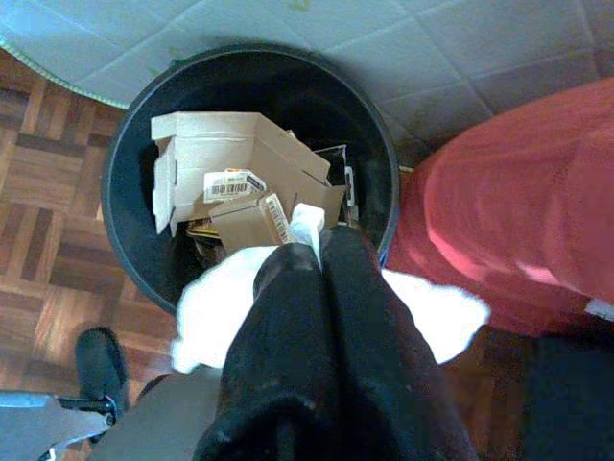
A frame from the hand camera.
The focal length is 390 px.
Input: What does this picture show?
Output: A gripper holding a white, soft-looking item above a black bin with cardboard packaging inside, on a parquet floor.
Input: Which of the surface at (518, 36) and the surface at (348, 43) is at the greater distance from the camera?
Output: The surface at (348, 43).
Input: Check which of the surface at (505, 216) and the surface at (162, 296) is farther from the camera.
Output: The surface at (162, 296).
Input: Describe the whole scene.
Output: A dark gripper holds a white, soft-looking item over a round black bin containing torn cardboard packaging with barcode labels. The bin stands on a wooden parquet floor, with a large red fabric-like object to the right. A pale, quilted-looking surface with a greenish edge runs along the top.
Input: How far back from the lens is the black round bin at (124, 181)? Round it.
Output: 39cm.
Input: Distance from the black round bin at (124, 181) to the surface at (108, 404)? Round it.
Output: 38cm.
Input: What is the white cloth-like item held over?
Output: A black round bin
